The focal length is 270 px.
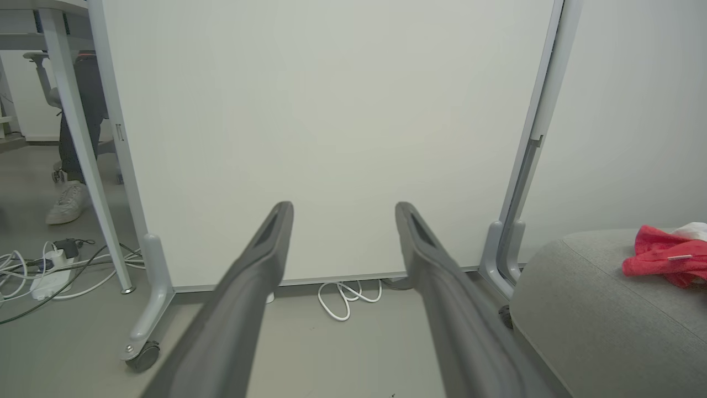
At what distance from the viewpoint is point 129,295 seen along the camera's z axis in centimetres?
79.3

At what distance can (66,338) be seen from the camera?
639 millimetres

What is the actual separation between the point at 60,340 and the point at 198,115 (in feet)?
2.234

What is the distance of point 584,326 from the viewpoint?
1.460 feet

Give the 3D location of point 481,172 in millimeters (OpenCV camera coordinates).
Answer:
(356, -53, 744)

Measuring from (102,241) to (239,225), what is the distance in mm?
823

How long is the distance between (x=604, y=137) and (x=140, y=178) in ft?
4.090

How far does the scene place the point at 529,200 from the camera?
0.811 meters

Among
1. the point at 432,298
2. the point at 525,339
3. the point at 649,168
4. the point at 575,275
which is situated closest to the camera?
the point at 432,298

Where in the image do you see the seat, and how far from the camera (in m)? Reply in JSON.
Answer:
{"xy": [596, 314], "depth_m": 0.428}

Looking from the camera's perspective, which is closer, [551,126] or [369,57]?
[369,57]

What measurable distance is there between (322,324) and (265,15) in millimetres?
751

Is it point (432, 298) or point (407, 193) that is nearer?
point (432, 298)

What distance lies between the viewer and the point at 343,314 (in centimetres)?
76.6

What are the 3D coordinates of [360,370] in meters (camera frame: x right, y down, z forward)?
(0.018, 0.416, 0.617)

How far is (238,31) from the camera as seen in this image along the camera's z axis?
534 mm

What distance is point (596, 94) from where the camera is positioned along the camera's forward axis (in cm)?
70.5

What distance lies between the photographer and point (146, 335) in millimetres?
592
